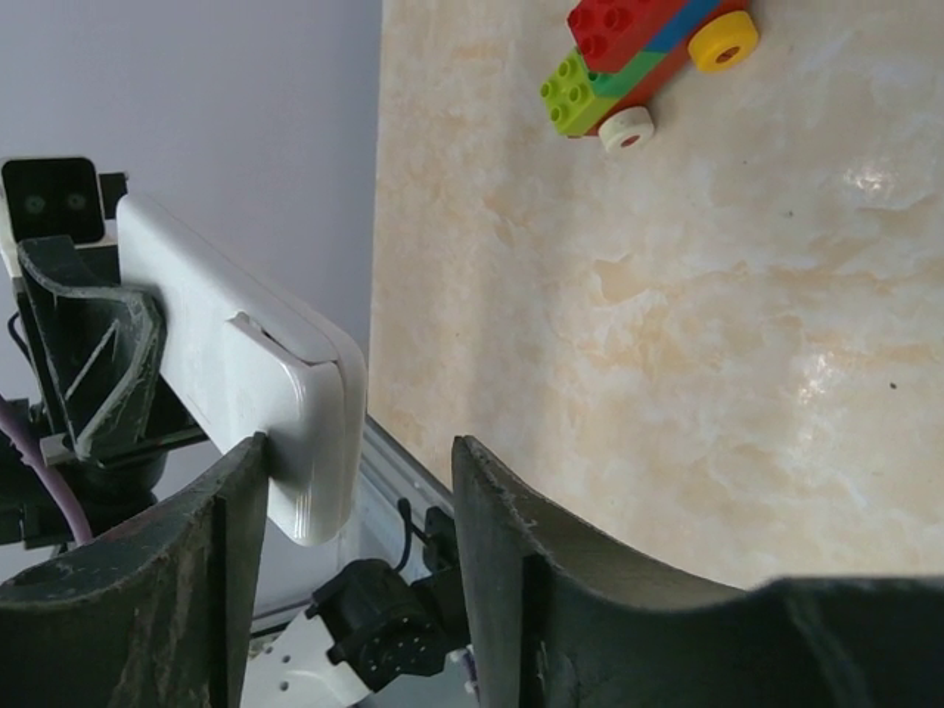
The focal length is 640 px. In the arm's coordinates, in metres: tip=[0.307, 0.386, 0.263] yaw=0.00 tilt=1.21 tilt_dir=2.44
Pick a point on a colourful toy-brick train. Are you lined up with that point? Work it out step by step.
Colourful toy-brick train: pixel (640, 37)
Where the gripper would land if lowered straight down: (908, 353)
Offset right in the image: about -0.097 m
Offset up in the image: about 0.133 m
Image right, in the arm's axes = (cos(yaw), sin(yaw)) = (cos(0.00), sin(0.00)) = (1.000, 0.000)
Image up, in the arm's axes = (-sin(yaw), cos(yaw)) = (0.000, 1.000)
Move = offset right * image right + offset up * image up = -0.097 * (1.000, 0.000) + 0.133 * (0.000, 1.000) = (-0.097, 0.133) m
Target = tip + move = (0.307, 0.386) + (-0.097, 0.133) = (0.210, 0.519) m
Length of the move = sqrt((-0.097)^2 + 0.133^2) = 0.165 m
Lined up (within 0.02 m)? 0.165 >= 0.02, so no
